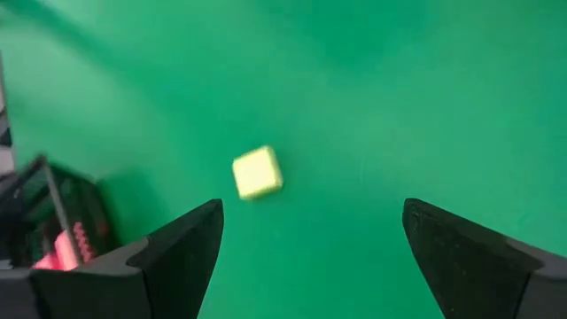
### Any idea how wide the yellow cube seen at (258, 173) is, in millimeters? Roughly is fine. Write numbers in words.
Thirty-six millimetres.

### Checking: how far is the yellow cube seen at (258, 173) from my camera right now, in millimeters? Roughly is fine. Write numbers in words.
Two hundred thirteen millimetres.

